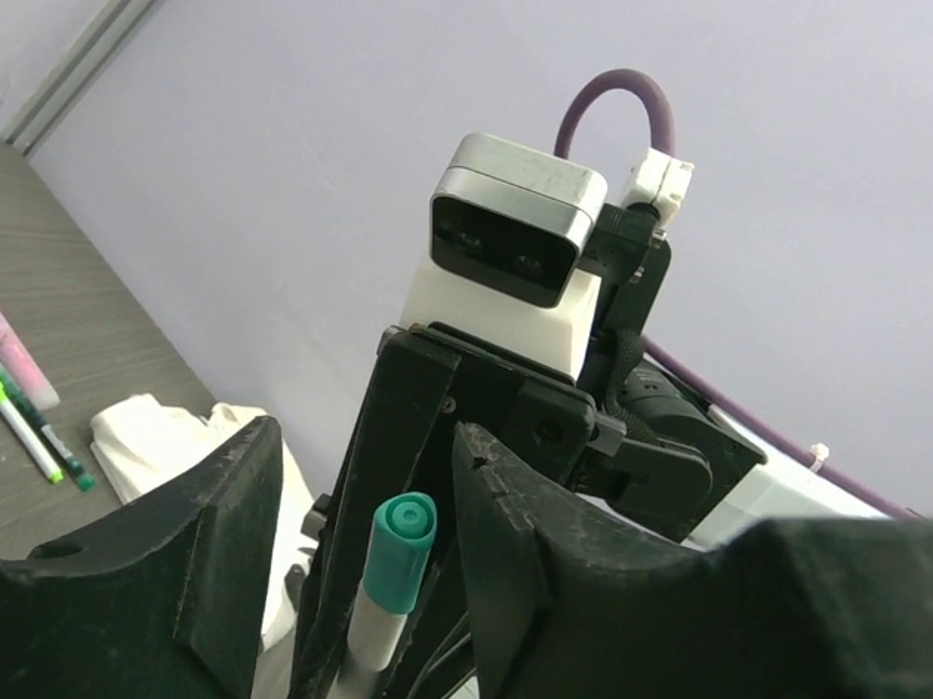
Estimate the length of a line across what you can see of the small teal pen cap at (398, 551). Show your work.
Actual size ≈ 1.2 cm
Opposite edges: (369, 546), (429, 557)
Size in pixels = √((429 − 369)² + (557 − 546)²) = 61 px
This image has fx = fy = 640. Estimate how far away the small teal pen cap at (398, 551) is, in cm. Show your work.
Distance from the camera = focal length × actual size / size in pixels = 640 × 1.2 / 61 = 12.6 cm
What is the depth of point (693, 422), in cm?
26.9
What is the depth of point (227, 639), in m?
0.093
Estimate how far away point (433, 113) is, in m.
0.668
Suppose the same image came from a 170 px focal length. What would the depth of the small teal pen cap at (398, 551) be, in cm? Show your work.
Distance from the camera = focal length × actual size / size in pixels = 170 × 1.2 / 61 = 3.3 cm
